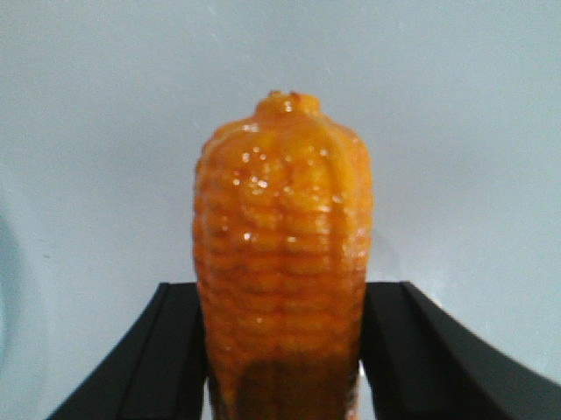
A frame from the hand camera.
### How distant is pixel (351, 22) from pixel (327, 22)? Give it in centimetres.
About 0.9 centimetres.

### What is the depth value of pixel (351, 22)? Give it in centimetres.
That's 16.3 centimetres.

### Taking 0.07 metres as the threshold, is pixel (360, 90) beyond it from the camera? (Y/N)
Y

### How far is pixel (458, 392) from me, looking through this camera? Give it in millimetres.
Depth: 76 millimetres.

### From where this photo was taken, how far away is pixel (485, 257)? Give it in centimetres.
Around 16.9 centimetres.

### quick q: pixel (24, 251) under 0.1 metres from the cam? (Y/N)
N

